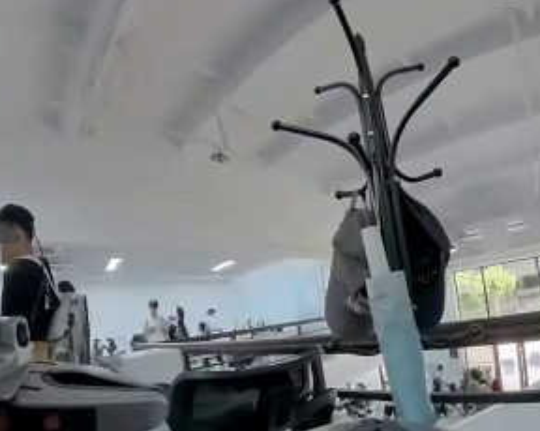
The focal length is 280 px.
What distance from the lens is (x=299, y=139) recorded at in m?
4.19

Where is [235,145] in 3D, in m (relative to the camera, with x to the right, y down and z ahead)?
(-0.499, -0.982, 4.260)

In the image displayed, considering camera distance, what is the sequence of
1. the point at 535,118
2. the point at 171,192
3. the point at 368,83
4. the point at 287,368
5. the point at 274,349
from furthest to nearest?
the point at 171,192
the point at 535,118
the point at 274,349
the point at 368,83
the point at 287,368

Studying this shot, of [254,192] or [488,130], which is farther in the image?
[254,192]

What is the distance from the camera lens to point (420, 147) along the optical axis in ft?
13.54

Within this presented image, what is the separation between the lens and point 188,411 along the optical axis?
463mm

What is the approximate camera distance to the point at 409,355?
343mm

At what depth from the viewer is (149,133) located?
3.90m

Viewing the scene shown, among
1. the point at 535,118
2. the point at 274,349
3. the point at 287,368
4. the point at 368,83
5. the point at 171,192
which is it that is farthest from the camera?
the point at 171,192

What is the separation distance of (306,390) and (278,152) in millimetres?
4138

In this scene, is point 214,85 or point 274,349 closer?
point 274,349

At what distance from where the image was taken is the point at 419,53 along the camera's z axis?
285.7cm

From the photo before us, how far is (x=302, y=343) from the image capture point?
1049 mm

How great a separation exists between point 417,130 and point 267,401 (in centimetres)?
430.0

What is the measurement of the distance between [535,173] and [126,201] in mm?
6894

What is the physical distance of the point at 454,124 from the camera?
355.4 cm

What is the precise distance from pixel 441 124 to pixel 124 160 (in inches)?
175.59

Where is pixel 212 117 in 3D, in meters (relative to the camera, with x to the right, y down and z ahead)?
(-0.730, -1.213, 3.752)

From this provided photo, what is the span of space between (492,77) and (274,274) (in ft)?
17.55

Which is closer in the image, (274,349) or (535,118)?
(274,349)

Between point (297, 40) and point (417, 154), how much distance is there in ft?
8.74

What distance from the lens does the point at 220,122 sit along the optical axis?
3771 mm

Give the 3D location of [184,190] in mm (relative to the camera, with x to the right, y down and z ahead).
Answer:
(-1338, -412, 4786)
